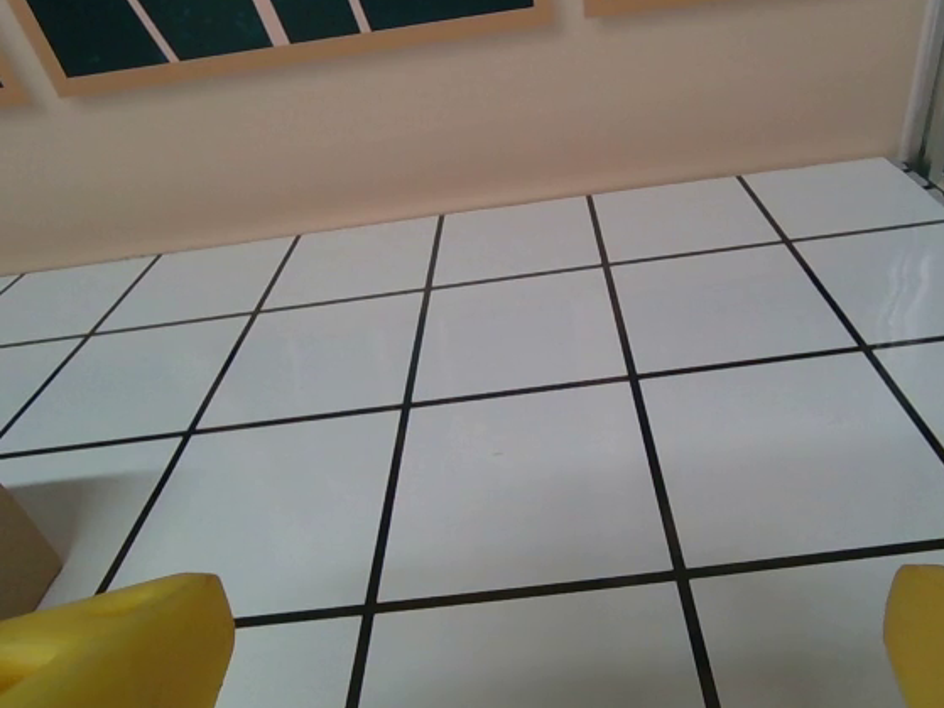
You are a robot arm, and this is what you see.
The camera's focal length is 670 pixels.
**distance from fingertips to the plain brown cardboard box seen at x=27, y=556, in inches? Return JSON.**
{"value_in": 9}

